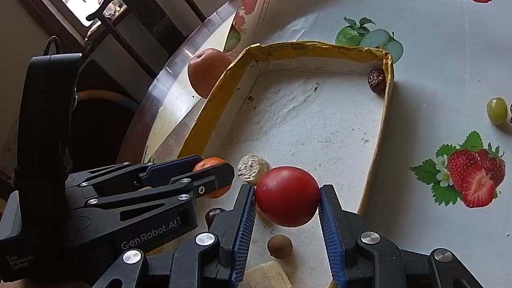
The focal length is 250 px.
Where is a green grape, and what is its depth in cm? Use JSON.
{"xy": [496, 109], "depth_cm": 17.3}
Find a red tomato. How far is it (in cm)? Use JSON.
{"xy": [286, 193], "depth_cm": 10.7}
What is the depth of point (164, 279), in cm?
6.0
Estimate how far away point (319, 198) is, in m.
0.11
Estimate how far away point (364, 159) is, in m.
0.22
